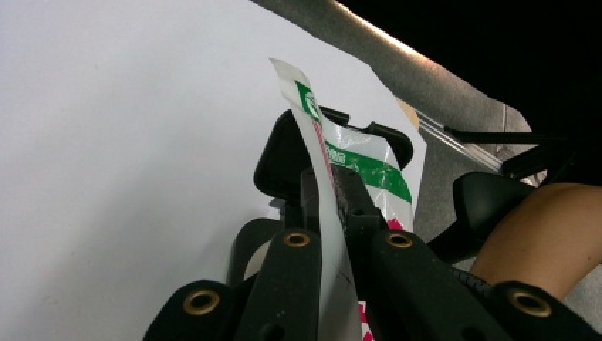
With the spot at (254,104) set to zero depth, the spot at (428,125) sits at 104 centimetres.
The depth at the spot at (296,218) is 9 centimetres.
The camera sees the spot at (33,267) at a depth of 21 centimetres.
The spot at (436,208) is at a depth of 123 centimetres.
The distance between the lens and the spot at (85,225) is 23 centimetres.
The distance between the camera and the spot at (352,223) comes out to 8 centimetres.
